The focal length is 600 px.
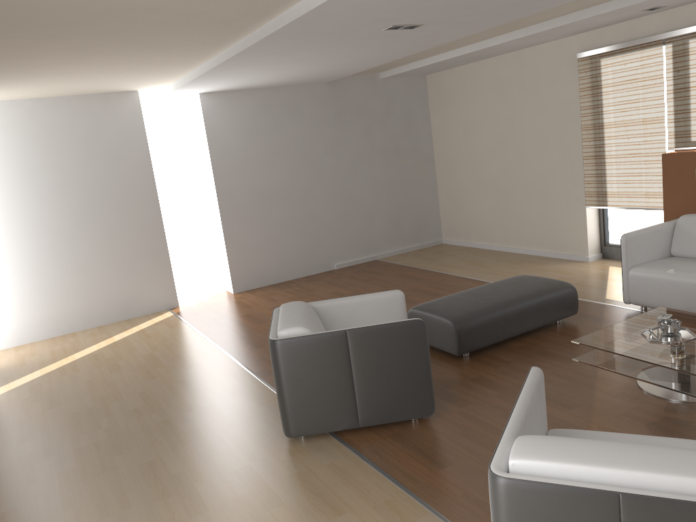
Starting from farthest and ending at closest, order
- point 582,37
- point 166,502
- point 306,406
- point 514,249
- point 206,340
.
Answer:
point 514,249
point 582,37
point 206,340
point 306,406
point 166,502

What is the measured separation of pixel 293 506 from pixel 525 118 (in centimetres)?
582

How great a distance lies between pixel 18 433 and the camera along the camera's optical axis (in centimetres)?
425

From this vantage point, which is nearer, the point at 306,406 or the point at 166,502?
the point at 166,502

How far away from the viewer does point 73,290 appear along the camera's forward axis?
22.3ft

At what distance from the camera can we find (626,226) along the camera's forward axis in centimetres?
672

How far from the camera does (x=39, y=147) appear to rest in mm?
6493

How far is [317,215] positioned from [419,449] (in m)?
5.22

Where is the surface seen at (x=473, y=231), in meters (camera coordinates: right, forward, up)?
(1.79, 8.63, 0.42)

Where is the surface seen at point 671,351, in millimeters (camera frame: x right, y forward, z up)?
(1800, 3357, -502)

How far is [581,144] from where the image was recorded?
264 inches

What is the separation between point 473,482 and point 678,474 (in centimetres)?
142

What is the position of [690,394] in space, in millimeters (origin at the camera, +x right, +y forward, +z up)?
(1795, 3155, -699)

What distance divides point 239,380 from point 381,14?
2879mm

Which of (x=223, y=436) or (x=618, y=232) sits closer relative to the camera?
(x=223, y=436)

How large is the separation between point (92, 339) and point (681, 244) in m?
5.83

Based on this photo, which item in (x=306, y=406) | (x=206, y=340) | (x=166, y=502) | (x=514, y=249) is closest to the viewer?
(x=166, y=502)

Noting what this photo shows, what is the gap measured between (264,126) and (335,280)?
7.10 ft

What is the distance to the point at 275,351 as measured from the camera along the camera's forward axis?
11.3ft

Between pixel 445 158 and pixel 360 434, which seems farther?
pixel 445 158

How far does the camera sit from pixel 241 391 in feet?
14.7

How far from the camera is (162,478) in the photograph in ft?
11.1

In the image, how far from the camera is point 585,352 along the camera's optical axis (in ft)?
12.2
